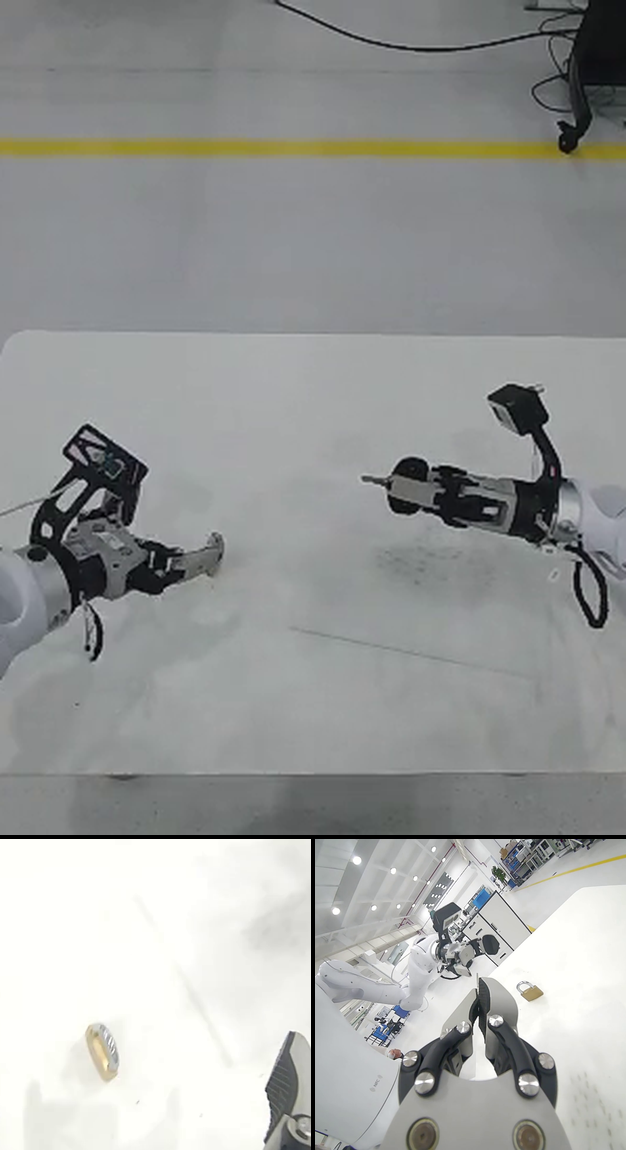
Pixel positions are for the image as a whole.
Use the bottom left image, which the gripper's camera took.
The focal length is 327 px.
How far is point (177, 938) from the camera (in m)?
0.33
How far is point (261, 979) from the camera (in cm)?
34.0
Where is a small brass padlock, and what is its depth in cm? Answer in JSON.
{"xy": [101, 1050], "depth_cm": 27.0}
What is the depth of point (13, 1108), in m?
0.26
